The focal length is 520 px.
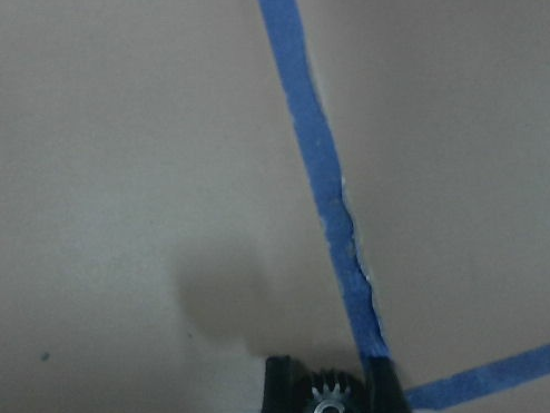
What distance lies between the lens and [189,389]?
0.158 meters

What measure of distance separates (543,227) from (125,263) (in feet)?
0.415

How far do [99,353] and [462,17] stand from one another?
0.145 m

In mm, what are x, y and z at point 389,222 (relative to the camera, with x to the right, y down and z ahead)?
(34, 5, 154)

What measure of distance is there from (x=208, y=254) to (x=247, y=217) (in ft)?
0.052

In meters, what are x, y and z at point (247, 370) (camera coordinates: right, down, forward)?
(-0.008, 0.050, 0.158)

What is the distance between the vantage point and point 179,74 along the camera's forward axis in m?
0.146

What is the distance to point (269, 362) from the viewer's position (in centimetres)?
15.4

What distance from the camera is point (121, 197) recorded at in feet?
0.491

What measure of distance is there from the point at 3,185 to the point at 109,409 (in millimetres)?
73

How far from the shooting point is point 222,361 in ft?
0.515

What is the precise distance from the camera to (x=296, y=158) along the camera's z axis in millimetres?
150

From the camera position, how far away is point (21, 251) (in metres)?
0.150

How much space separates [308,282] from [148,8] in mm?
90

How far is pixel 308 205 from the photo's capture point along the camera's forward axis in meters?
0.152

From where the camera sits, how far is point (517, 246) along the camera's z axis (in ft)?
0.513

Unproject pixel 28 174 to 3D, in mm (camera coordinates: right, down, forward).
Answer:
(-70, -9, 148)

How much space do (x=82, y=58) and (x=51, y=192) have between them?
0.039 m
